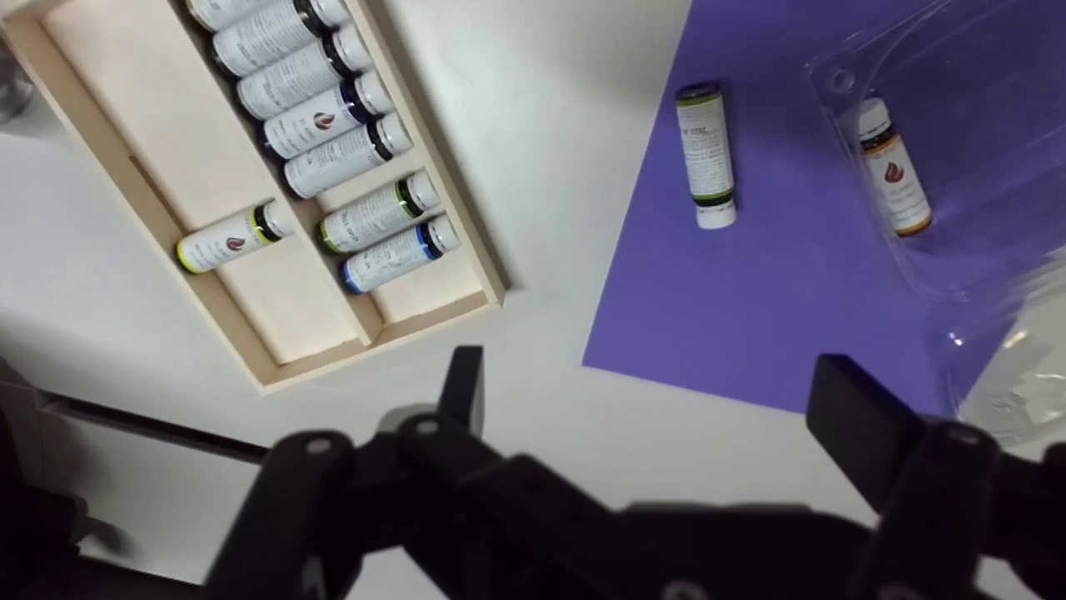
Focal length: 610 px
From the image, the width of the bottle is estimated at 2.4 centimetres.
The Euclidean distance from the purple mat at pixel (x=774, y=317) to the pale wooden tray at pixel (x=116, y=92) measures 42.4 centimetres.
At full length, the bottle measures close to 8.1 centimetres.
The distance between the lens and the bottle is 33.6 centimetres.
